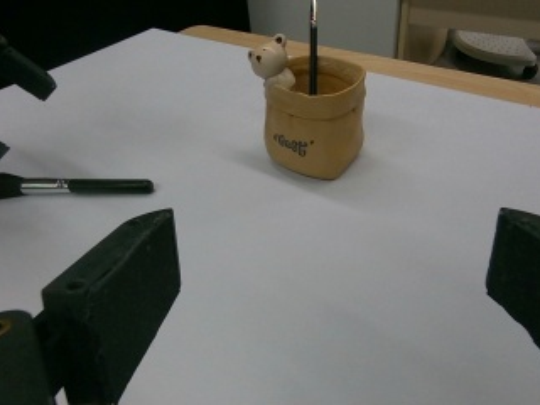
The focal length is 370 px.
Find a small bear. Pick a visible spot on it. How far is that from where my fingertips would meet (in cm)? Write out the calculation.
Where the fingertips would meet: pixel (328, 230), depth ≈ 11.2 cm
Small bear: pixel (267, 56), depth ≈ 25.7 cm
Ahead = object depth - fingertip depth = 25.7 - 11.2 = 14.5 cm
Right of the fingertips ≈ -3.1 cm
Down from the fingertips ≈ -11.2 cm
Straight-line distance = sqrt(ahead^2 + right^2 + down^2) = sqrt(14.5^2 + (-3.1)^2 + (-11.2)^2) = 18.6 cm
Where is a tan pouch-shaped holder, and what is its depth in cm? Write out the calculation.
Pixel: (314, 122)
Edge pixels: (265, 117), (361, 117)
Span in the image = 361 - 265 = 96 px
Physical span ≈ 7.6 cm
Depth = focal length * physical span / span in the image = 370 * 7.6 / 96 = 29.3 cm
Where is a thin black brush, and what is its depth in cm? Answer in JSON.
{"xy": [9, 186], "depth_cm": 31.5}
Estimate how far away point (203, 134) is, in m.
0.373
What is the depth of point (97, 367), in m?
0.062
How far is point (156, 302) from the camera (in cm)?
8.1
